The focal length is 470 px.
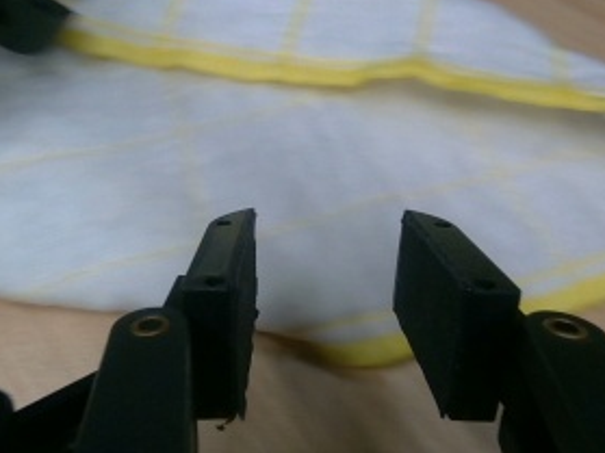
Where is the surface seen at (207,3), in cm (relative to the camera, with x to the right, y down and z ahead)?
(-4.0, -9.4, 19.7)

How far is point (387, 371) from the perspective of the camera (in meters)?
0.12

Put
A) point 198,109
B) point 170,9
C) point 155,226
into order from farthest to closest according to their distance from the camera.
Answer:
point 170,9, point 198,109, point 155,226

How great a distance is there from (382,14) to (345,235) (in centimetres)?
10.8

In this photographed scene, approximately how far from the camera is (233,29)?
7.44 inches

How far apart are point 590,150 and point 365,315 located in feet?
0.34

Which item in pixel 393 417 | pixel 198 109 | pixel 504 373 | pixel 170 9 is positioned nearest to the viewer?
pixel 504 373

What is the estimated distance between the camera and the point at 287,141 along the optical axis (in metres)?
0.16

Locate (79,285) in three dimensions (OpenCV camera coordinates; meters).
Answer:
(-0.063, 0.017, 0.130)

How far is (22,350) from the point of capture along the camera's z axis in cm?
12.0

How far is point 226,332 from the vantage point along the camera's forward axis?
0.07 meters

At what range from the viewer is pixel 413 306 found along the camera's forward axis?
9.1 cm

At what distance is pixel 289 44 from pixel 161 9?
2.25 inches

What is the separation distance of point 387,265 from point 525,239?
4.4cm

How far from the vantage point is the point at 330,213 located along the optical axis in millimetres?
146

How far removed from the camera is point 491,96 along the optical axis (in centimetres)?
17.6

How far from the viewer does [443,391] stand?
0.08m

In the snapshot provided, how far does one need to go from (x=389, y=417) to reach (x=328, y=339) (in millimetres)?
24

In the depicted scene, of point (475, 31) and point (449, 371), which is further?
point (475, 31)

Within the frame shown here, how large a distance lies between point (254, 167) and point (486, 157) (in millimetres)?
78

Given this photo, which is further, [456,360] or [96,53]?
[96,53]

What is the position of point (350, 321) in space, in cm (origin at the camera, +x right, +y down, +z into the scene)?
(1.3, 2.6, 12.9)

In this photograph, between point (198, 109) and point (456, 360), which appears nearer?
point (456, 360)
